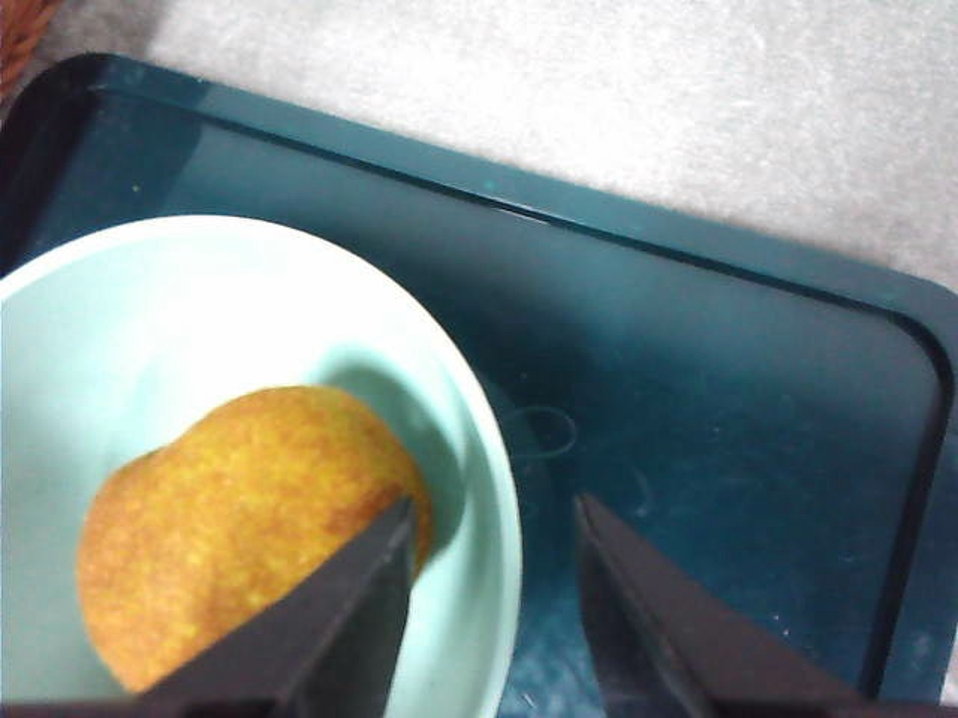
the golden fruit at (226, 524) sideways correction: Left 0.046 m.
